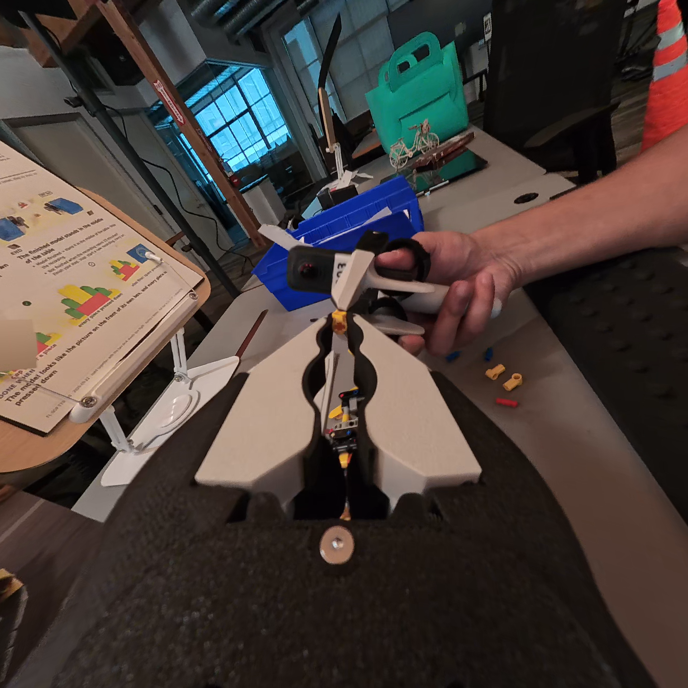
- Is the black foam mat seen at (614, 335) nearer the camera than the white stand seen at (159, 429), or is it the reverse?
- The black foam mat
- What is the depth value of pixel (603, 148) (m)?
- 0.852 m
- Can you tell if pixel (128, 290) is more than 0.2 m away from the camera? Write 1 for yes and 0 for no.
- 1
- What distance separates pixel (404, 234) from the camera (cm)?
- 43.0 cm
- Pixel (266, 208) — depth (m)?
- 4.951 m
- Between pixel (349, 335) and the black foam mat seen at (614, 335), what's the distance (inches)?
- 8.8 in
